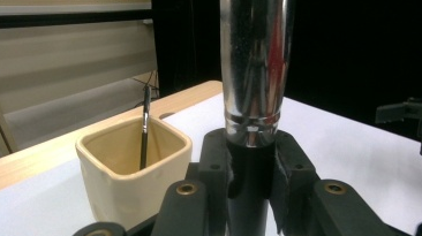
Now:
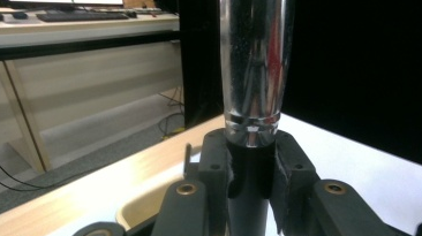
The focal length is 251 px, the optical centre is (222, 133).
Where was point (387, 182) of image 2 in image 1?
[341, 140]
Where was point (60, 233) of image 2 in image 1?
[25, 184]
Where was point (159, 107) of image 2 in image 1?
[134, 92]
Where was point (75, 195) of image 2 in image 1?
[41, 155]
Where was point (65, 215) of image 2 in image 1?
[30, 173]
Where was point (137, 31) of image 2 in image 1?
[107, 9]
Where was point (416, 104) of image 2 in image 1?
[375, 80]
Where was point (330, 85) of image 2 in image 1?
[299, 64]
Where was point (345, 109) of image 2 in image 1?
[313, 88]
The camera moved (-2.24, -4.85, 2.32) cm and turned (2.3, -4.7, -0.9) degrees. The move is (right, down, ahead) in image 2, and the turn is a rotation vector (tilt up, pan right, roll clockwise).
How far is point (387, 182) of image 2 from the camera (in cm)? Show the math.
In image 1: (341, 140)
Lens distortion: small
Corrected for the turn = (341, 140) rotated by (-2.3, 4.7, 0.9) degrees = (367, 153)
Shift in y = 153 - 182 = -29 px
Pixels from centre = 153 - 133 = 20 px
Depth = (focal length * move down - pixels from centre * move ahead) / shift = (251 * (-4.85) - 20 * 2.32) / (-29) = (-1217.35 - 46.4) / (-29) = -1263.75 / (-29) = 43.6 cm
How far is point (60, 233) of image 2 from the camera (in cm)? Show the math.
In image 1: (25, 184)
Lens distortion: small
Corrected for the turn = (25, 184) rotated by (-2.3, 4.7, 0.9) degrees = (54, 189)
Shift in y = 189 - 233 = -44 px
Pixels from centre = 189 - 133 = 56 px
Depth = (focal length * move down - pixels from centre * move ahead) / shift = (251 * (-4.85) - 56 * 2.32) / (-44) = (-1217.35 - 129.92) / (-44) = -1347.27 / (-44) = 30.6 cm
